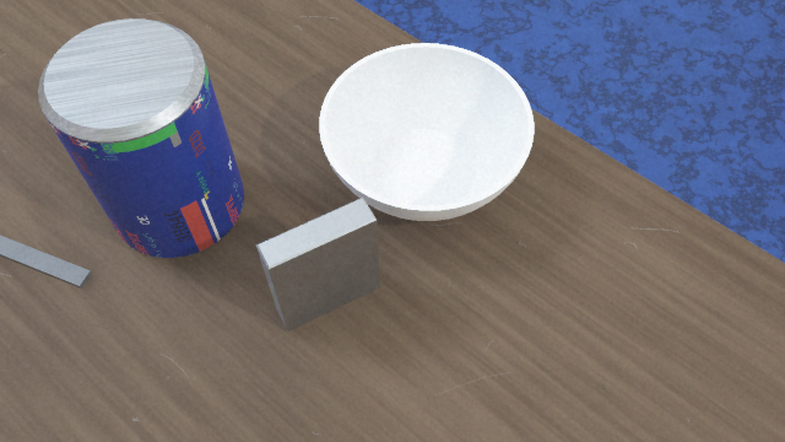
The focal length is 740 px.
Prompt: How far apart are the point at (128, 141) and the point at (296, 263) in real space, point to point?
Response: 3.5 inches.

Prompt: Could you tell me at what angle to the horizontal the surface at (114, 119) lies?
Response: 0°.

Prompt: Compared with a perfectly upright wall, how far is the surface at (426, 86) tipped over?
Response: 31°.

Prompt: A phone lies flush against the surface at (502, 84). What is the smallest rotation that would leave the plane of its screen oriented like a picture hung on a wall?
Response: 14°.

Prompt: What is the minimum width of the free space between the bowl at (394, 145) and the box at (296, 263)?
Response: 0.6 inches.

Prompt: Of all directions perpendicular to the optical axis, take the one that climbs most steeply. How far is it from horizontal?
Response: 32°.

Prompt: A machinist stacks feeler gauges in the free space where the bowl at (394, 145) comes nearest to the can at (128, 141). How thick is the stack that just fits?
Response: 1.9 inches.

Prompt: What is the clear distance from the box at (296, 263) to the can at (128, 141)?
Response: 2.1 inches.

